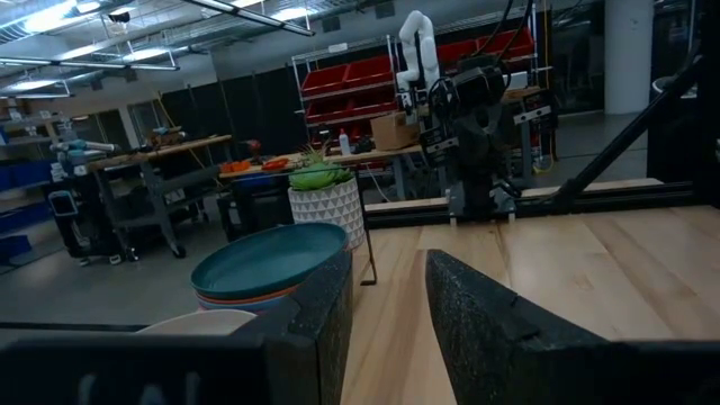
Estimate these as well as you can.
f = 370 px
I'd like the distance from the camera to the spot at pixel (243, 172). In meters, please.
Around 3.088 m
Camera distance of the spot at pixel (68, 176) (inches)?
Around 131.4 in
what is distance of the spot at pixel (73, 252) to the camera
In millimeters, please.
Around 3608 mm
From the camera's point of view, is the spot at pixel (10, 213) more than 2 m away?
Yes
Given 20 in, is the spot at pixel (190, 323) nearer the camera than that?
Yes
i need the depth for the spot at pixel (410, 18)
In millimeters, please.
Around 2335 mm
